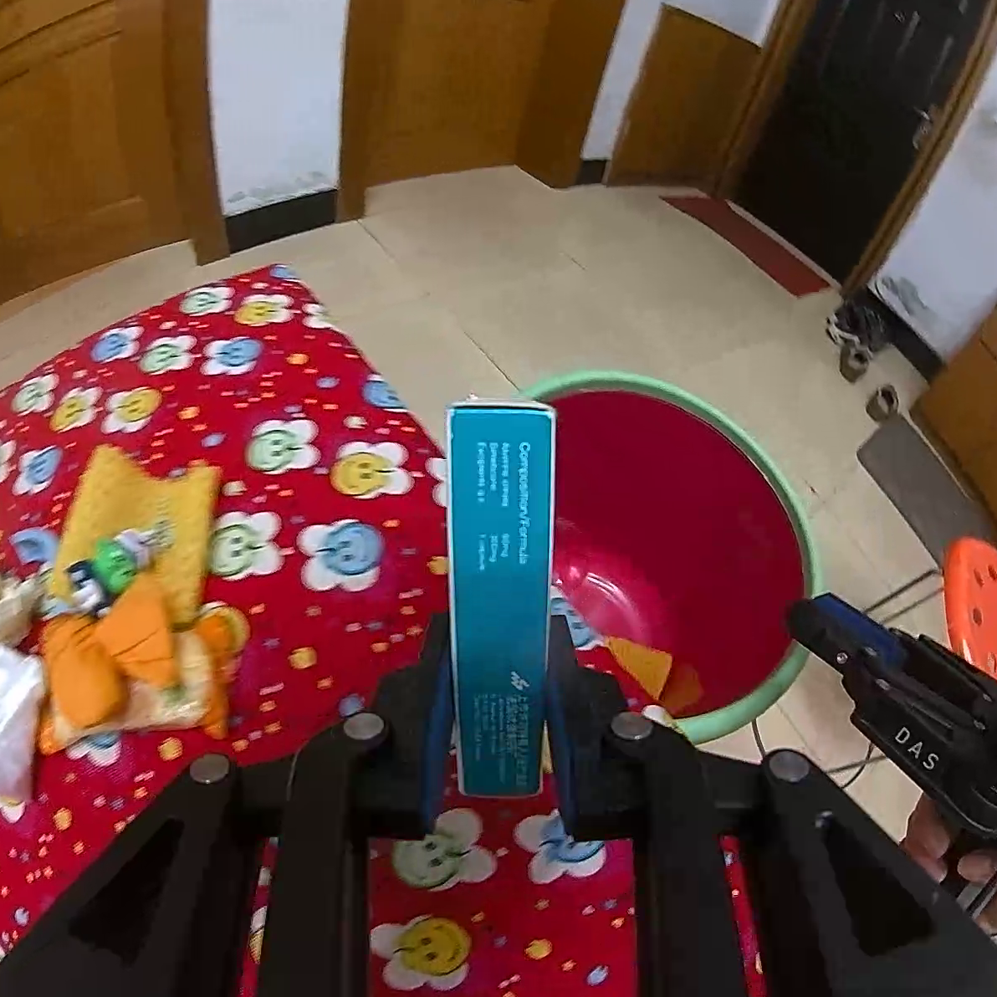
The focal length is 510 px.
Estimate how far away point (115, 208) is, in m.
1.00
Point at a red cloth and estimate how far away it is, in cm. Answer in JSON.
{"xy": [336, 580], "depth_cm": 21.5}
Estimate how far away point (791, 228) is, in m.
1.97
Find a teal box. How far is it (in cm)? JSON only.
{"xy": [499, 478], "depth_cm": 9.0}
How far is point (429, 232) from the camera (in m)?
1.40
